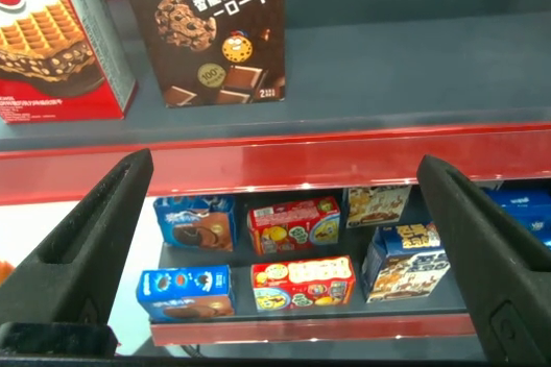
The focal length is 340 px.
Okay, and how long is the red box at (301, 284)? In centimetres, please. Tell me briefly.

Looks like 13.6 cm.

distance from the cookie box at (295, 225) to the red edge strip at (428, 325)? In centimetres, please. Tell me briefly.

Somewhere around 24.1 cm.

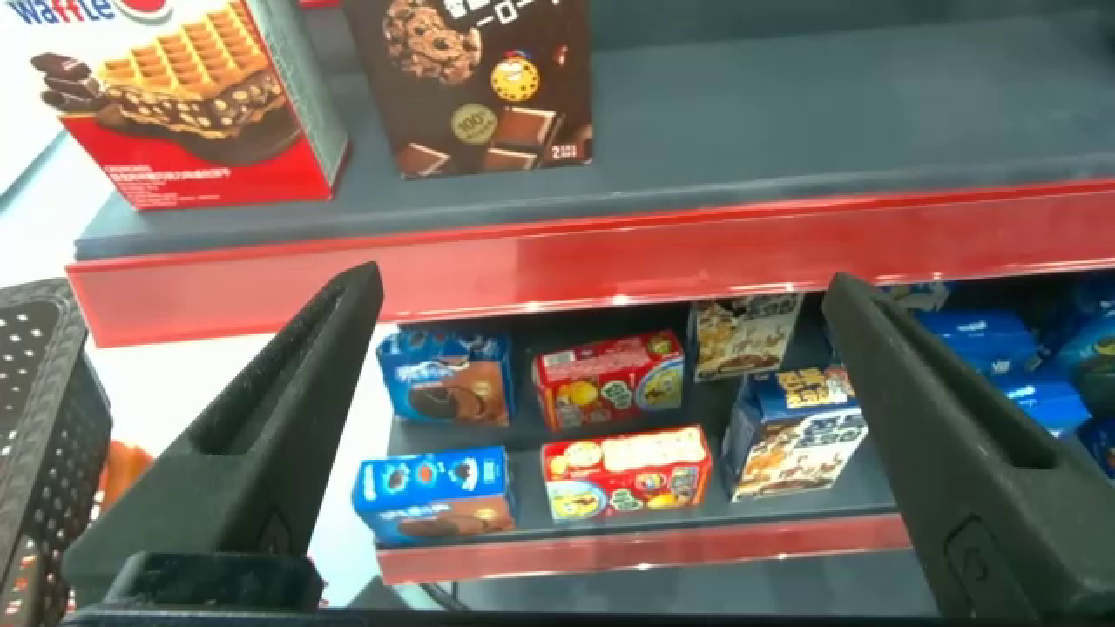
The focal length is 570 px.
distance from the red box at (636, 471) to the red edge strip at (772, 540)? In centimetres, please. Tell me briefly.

Somewhere around 15.7 cm.

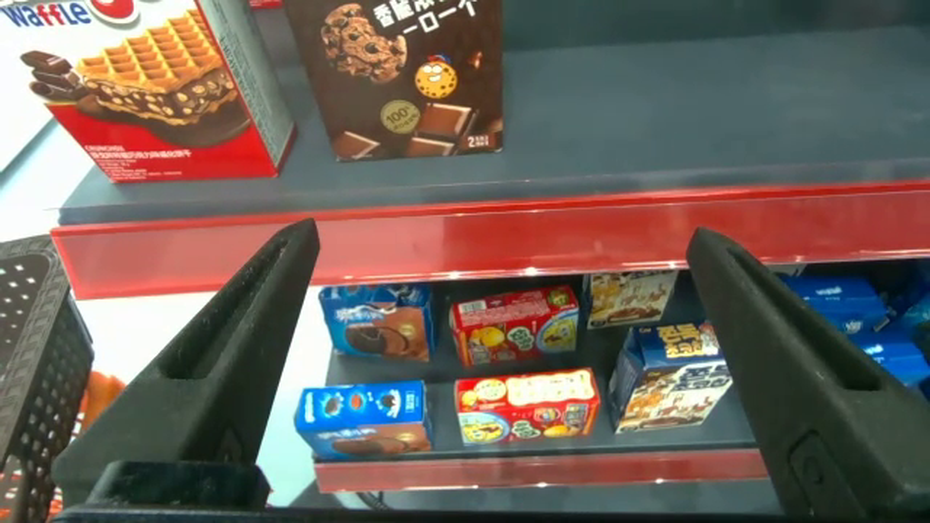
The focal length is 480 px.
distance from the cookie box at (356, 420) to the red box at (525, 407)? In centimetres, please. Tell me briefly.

Somewhere around 16.2 cm.

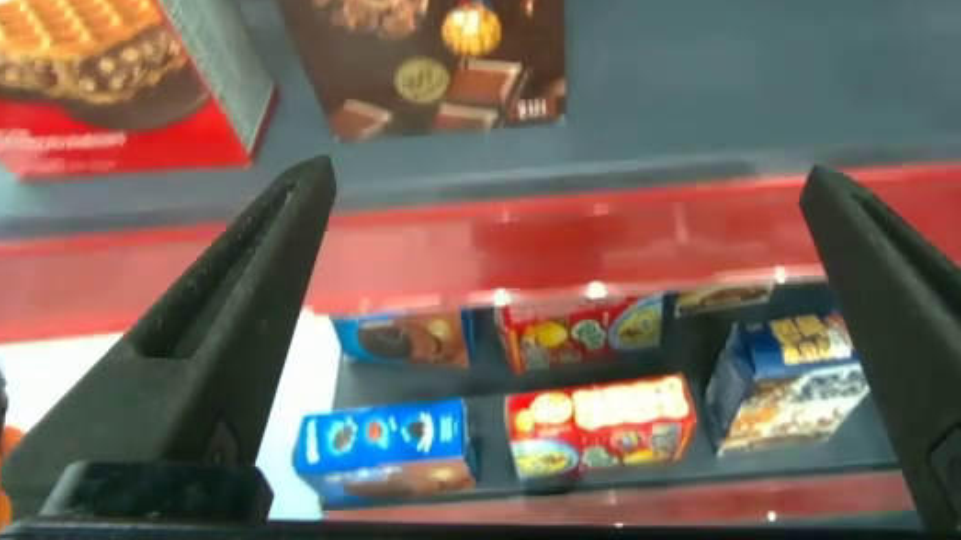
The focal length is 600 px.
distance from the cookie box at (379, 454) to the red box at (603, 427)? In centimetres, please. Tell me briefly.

Somewhere around 16.3 cm.

